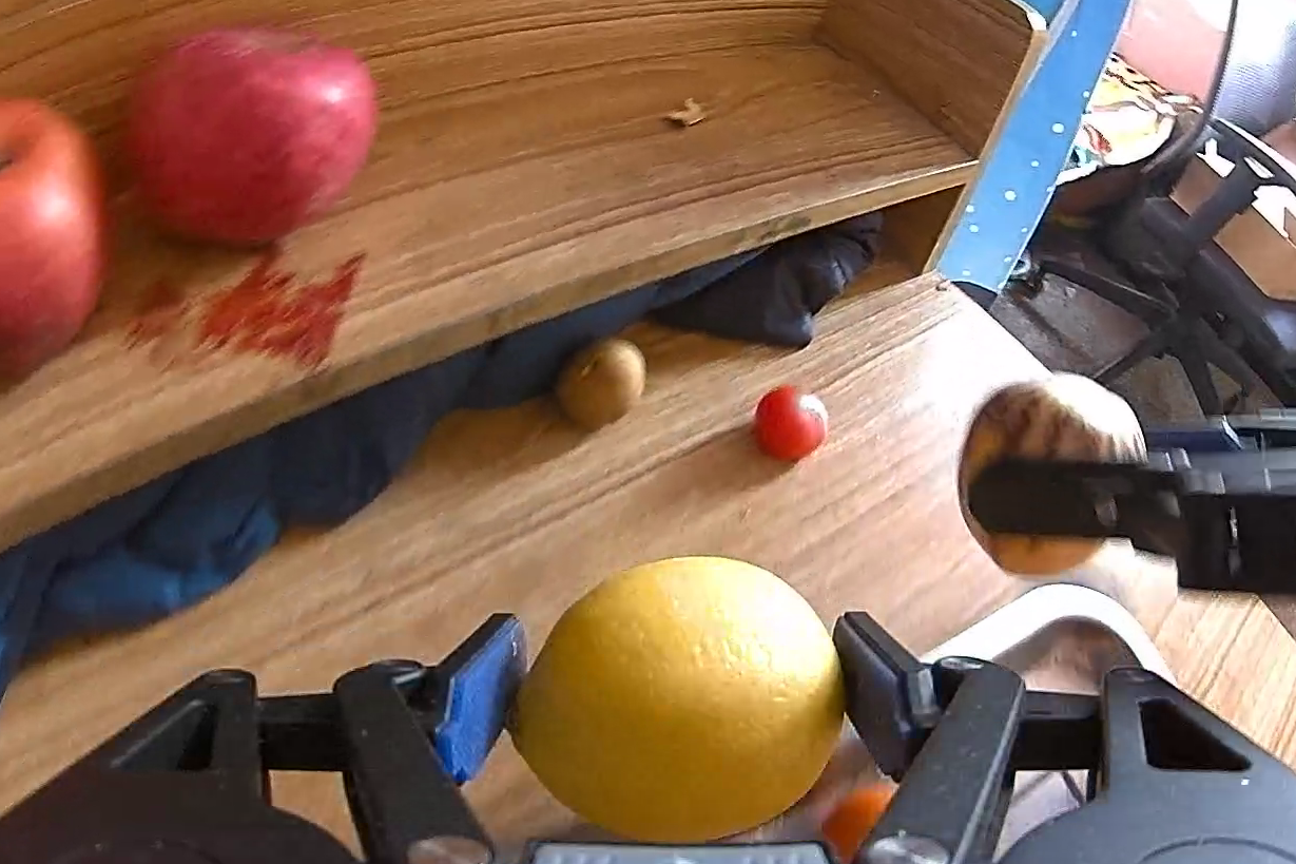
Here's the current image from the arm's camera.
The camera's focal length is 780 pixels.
**Question:** Is the cherry tomato at pixel (791, 420) narrow enough to fit in the gripper, which opens to 0.012 meters? Return a boolean.
**Answer:** false

**Question:** Is the width of the brown round fruit at pixel (598, 387) too great for fingers that open to 0.064 meters? Return a boolean.
**Answer:** false

**Question:** For the red stain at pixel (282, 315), the stationary target, which direction must the yellow lemon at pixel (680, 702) be moved horizontally in the image?
**Answer:** left

**Question:** Considering only the image's vertical axis, to reach the brown round fruit at pixel (598, 387), which way does the yellow lemon need to move?
**Answer:** up

**Question:** To get to the cherry tomato at pixel (791, 420), must the red stain move right or left in the picture?
**Answer:** right

**Question:** The brown round fruit at pixel (598, 387) doesn't move. Which way, right or left, does the red stain need to travel in the image to reach it?
**Answer:** right

**Question:** With the yellow lemon as the destination, does the cherry tomato at pixel (791, 420) travel closer to the camera or farther from the camera?
**Answer:** closer

**Question:** To drag the yellow lemon across to the red stain, does it go up or down in the image?
**Answer:** up

